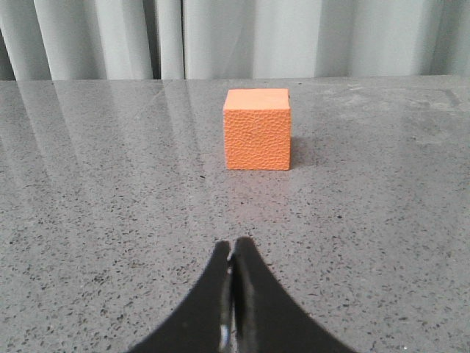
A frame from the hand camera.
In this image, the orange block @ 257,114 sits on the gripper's right.
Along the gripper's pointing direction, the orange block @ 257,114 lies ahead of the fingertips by 0.209 meters.
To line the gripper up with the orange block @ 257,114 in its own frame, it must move 0.005 meters up.
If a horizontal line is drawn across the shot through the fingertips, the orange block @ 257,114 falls above it.
